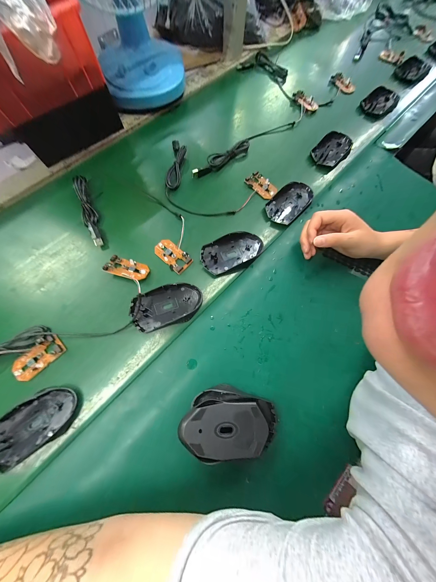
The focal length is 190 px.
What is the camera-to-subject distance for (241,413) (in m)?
0.245

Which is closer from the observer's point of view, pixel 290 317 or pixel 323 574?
pixel 323 574

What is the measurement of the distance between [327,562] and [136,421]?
22.8cm

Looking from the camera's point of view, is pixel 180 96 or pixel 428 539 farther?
pixel 180 96

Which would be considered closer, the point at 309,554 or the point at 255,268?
the point at 309,554

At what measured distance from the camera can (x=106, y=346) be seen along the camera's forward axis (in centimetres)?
29.6

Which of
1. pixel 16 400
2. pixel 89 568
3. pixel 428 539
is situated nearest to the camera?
pixel 428 539

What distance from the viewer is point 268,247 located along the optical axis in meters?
0.342

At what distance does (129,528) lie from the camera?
7.07 inches

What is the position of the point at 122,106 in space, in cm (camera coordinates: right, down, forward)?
(-22.0, -42.8, 43.7)

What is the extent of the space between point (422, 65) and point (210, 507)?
1.095 meters

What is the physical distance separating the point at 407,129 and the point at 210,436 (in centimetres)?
76.3

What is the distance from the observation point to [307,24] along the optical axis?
527mm

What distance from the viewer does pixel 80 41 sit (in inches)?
10.80

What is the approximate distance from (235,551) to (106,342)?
27.0cm

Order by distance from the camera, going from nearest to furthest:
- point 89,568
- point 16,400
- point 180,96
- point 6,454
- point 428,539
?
1. point 428,539
2. point 89,568
3. point 6,454
4. point 16,400
5. point 180,96

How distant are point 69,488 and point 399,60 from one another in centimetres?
114.9

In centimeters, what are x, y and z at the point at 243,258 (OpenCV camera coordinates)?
(4.6, -5.9, 34.1)

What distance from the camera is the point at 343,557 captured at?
0.119 metres

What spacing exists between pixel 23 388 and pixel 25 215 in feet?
1.027

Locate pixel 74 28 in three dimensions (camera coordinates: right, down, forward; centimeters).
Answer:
(-20.1, -36.7, 26.3)

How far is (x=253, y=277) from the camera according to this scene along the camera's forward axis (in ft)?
1.060

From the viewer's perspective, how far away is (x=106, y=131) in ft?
1.323
